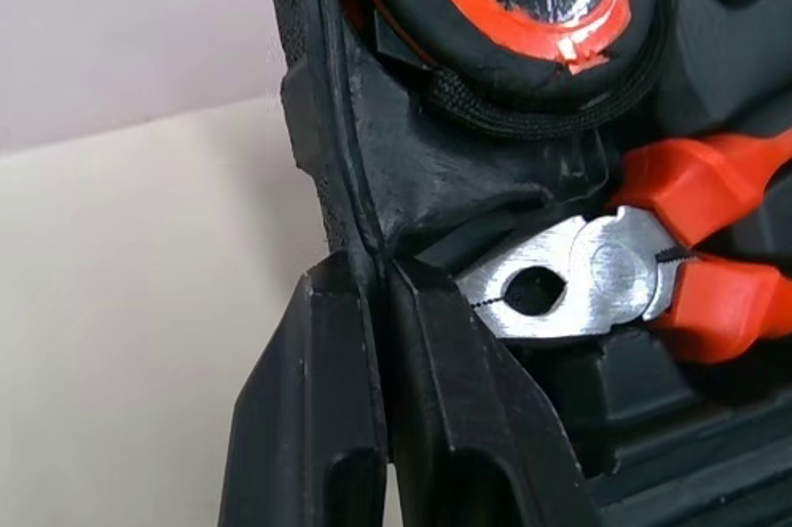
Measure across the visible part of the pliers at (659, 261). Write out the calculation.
True span ≈ 4.3 cm
Opposite edges: (629, 153), (688, 362)
Span in the image = √((688 − 629)² + (362 − 153)²) = 217 px
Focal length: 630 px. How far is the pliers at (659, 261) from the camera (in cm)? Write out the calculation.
Depth = focal length × true span ÷ span in the image = 630 × 4.3 ÷ 217 = 12.5 cm
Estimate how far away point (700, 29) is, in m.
0.126
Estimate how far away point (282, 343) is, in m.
0.077
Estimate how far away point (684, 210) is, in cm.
11.9
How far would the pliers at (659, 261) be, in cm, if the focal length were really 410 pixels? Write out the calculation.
Depth = focal length × true span ÷ span in the image = 410 × 4.3 ÷ 217 = 8.1 cm
